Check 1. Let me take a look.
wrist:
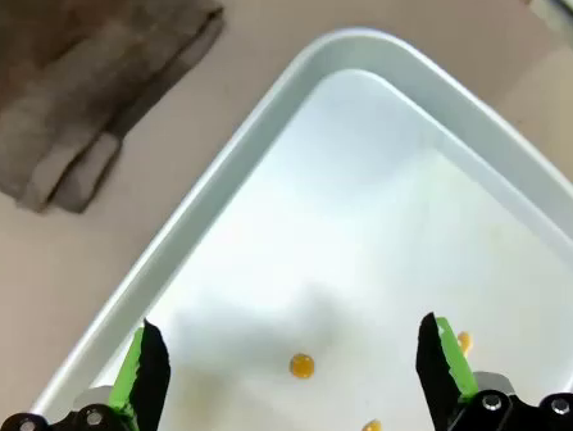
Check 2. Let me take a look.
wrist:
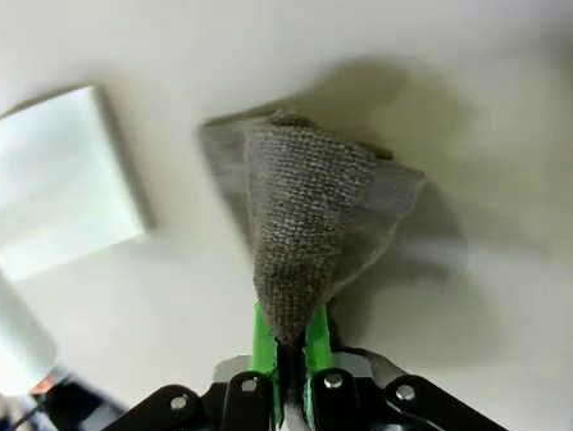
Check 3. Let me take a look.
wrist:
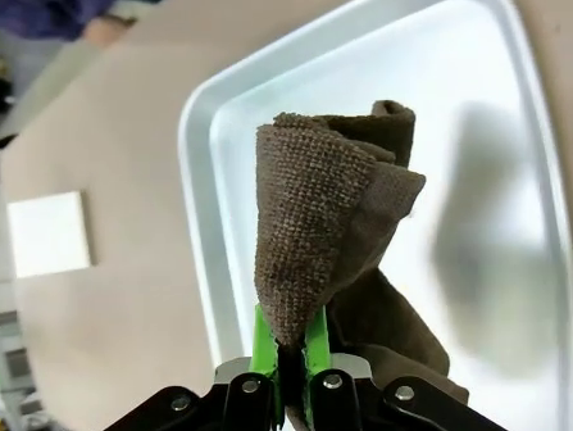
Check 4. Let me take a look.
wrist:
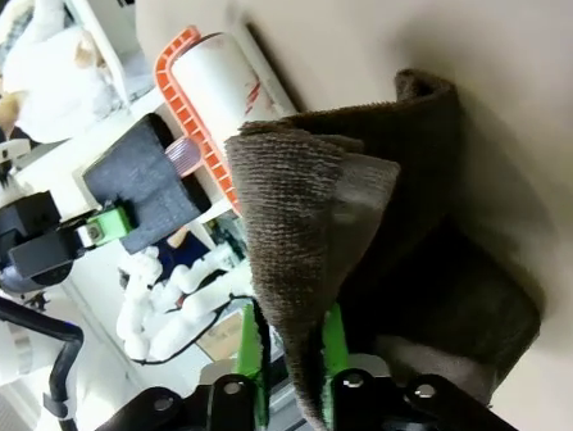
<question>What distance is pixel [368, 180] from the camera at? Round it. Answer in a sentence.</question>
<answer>The distance from the camera to pixel [368, 180] is 12cm.</answer>
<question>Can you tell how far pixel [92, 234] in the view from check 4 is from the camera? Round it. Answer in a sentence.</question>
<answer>The camera depth at pixel [92, 234] in the view from check 4 is 34cm.</answer>
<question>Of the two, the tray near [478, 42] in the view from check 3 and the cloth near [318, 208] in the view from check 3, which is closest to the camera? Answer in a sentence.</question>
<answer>Of the tray near [478, 42] in the view from check 3 and the cloth near [318, 208] in the view from check 3, the lower depth value goes to the cloth.</answer>
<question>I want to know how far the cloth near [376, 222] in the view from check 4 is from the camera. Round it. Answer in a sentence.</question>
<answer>The image puts the cloth near [376, 222] in the view from check 4 at a depth of 12cm.</answer>
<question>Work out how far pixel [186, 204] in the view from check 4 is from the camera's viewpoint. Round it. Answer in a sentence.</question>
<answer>From where the picture was taken, pixel [186, 204] in the view from check 4 is about 31cm away.</answer>
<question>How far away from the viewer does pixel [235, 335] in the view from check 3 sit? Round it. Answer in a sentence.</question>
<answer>Pixel [235, 335] in the view from check 3 has a depth from the camera of 41cm.</answer>
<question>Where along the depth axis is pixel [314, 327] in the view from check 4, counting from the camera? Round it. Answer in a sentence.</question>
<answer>From the lens, pixel [314, 327] in the view from check 4 is about 12cm away.</answer>
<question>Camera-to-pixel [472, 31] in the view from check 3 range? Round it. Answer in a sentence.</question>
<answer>Seen from the camera, pixel [472, 31] in the view from check 3 lies at a depth of 26cm.</answer>
